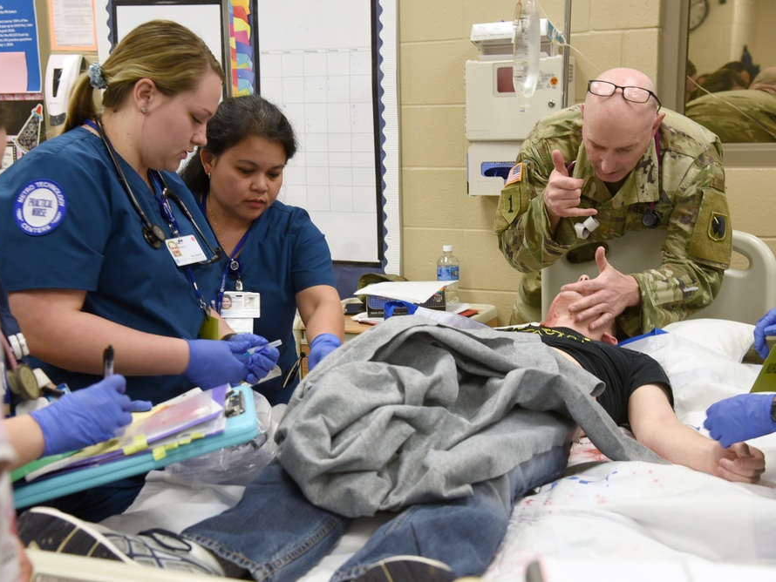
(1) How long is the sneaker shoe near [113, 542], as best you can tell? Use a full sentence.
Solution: Along its longest axis, the sneaker shoe near [113, 542] measures 0.29 m.
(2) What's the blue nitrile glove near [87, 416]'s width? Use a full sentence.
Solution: The blue nitrile glove near [87, 416] has a width of 0.08 m.
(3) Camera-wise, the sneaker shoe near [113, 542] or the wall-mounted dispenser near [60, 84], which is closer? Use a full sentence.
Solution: Of the sneaker shoe near [113, 542] and the wall-mounted dispenser near [60, 84], the one in front from the camera's view is the sneaker shoe.
